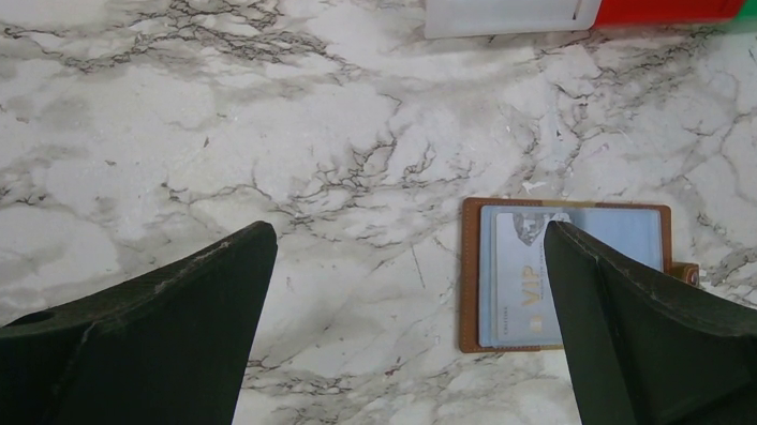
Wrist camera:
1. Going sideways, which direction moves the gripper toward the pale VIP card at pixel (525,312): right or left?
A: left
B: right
B
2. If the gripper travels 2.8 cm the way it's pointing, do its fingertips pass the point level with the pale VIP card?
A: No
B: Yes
A
